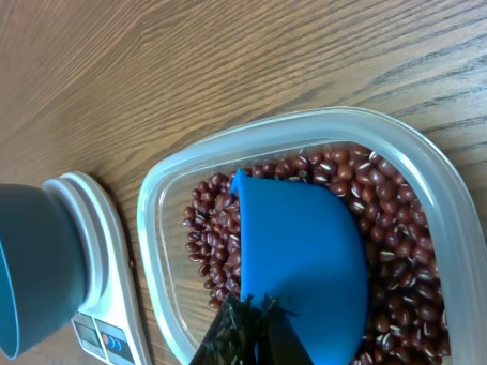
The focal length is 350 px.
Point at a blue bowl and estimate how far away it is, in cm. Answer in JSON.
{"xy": [25, 253], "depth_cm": 27.6}
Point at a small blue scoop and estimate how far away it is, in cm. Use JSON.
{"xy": [303, 268], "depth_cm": 11.2}
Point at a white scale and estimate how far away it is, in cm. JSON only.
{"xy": [106, 321], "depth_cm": 36.3}
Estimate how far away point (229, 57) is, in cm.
22.7
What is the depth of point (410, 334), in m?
0.127
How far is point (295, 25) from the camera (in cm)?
19.2
